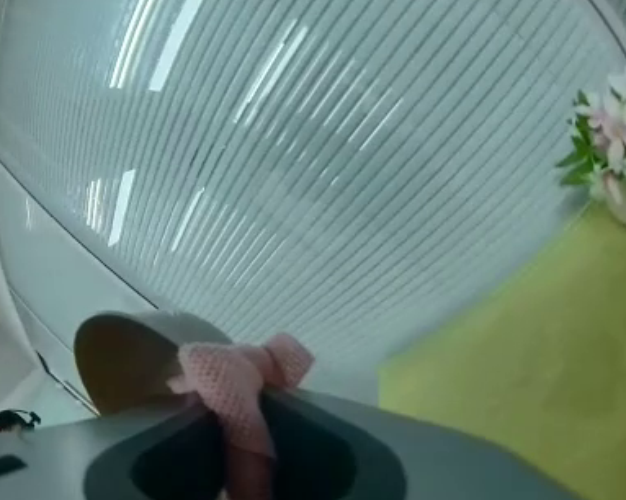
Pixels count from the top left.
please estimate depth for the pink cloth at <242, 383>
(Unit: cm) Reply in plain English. In this image, the depth of the pink cloth at <242, 383> is roughly 8.6 cm.
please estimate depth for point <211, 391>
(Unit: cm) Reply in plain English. In this image, the depth of point <211, 391> is roughly 7.9 cm.
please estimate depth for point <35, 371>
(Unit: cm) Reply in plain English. In this image, the depth of point <35, 371> is roughly 141.1 cm.
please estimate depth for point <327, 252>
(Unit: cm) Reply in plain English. In this image, the depth of point <327, 252> is roughly 43.9 cm.
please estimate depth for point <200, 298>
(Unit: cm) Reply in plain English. In this image, the depth of point <200, 298> is roughly 53.2 cm.
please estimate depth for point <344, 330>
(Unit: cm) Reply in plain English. In this image, the depth of point <344, 330> is roughly 51.4 cm.
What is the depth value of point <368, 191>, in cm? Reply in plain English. Seen from the camera, point <368, 191> lies at a depth of 38.6 cm.
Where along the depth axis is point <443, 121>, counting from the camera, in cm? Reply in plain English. Point <443, 121> has a depth from the camera of 32.7 cm.
